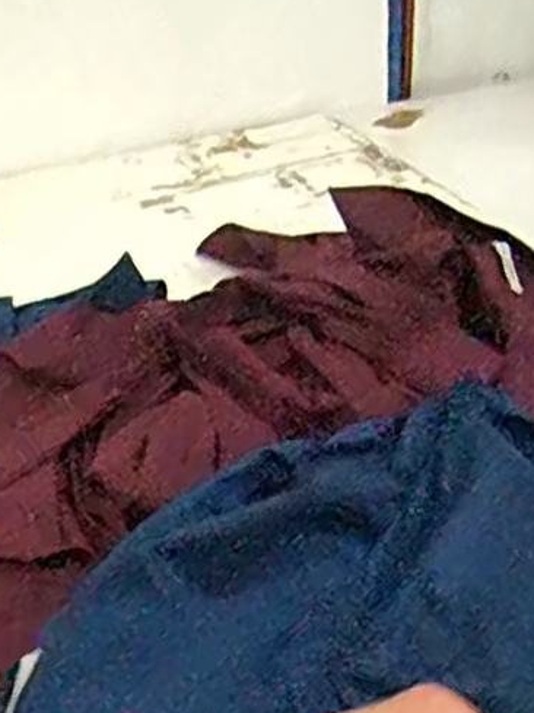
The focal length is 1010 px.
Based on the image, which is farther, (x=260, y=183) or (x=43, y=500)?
(x=260, y=183)

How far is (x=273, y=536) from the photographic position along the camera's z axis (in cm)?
57.4

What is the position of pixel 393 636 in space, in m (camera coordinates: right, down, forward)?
(0.070, 0.156, 0.549)

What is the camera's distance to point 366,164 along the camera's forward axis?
47.82 inches

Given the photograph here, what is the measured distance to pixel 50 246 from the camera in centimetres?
107.4

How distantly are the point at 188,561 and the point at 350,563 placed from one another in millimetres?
92

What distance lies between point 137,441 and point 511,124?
0.85 metres

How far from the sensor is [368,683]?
54.1cm

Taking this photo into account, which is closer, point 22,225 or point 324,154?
point 22,225

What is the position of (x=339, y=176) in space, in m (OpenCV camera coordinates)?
(0.085, -0.208, 1.200)

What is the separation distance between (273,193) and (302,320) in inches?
17.63

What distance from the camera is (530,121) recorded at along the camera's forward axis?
131.0cm

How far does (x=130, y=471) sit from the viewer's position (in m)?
0.63

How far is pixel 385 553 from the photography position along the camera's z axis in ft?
1.87

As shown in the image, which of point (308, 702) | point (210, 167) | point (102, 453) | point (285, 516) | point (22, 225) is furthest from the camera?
point (210, 167)

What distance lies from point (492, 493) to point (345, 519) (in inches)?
3.49

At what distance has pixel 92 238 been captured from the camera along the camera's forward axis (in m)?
1.09

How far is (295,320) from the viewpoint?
74.7cm

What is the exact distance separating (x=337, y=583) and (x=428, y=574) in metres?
0.05

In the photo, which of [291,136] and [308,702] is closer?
[308,702]

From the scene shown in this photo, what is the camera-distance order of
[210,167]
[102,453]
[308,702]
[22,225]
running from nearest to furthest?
[308,702]
[102,453]
[22,225]
[210,167]

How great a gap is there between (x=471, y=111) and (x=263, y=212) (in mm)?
370

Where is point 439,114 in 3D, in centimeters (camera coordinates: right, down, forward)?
(22.8, -31.5, 135.1)
